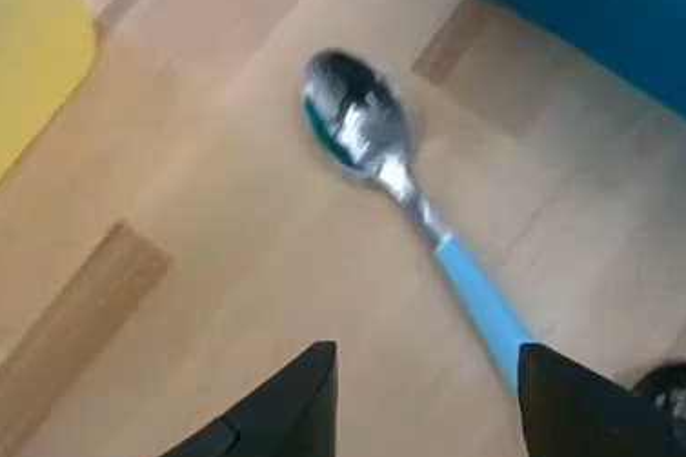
Does moving the spoon seen at (357, 119) a short way to the right in the image take it farther from the light-blue handle seen at (494, 319)?

no

If a printer prints this photo starting from its top edge, which of the light-blue handle seen at (494, 319) or the spoon seen at (357, 119) gets printed first?

the spoon

If the photo were rotated 180 degrees, which side of the spoon seen at (357, 119) would the light-blue handle seen at (494, 319) be on, right or left?

left

